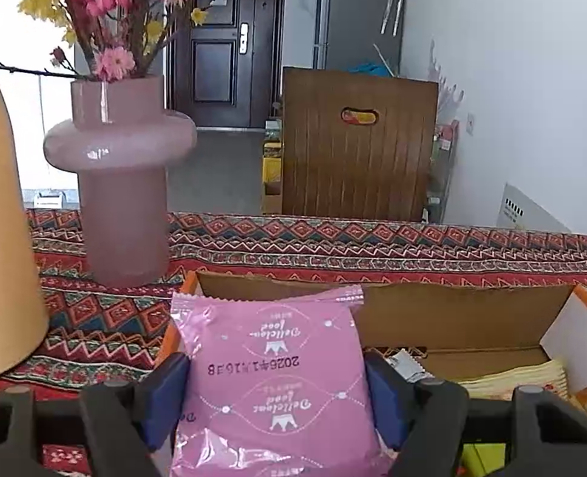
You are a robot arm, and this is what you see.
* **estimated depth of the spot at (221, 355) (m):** 0.138
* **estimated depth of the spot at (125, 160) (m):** 0.367
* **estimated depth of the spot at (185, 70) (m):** 4.295
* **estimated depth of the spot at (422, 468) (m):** 0.067
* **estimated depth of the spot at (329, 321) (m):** 0.144
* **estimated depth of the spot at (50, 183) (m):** 2.570
